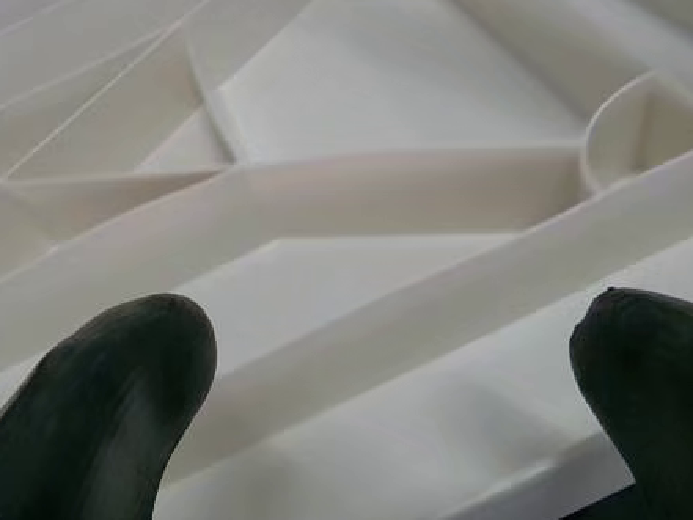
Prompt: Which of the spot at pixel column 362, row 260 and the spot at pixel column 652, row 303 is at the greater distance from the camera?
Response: The spot at pixel column 362, row 260.

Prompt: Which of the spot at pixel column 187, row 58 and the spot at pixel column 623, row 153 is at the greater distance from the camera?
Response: The spot at pixel column 187, row 58.

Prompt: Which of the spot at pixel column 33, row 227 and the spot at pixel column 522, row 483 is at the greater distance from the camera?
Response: The spot at pixel column 33, row 227.

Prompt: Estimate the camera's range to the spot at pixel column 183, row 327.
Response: 9.1 cm.

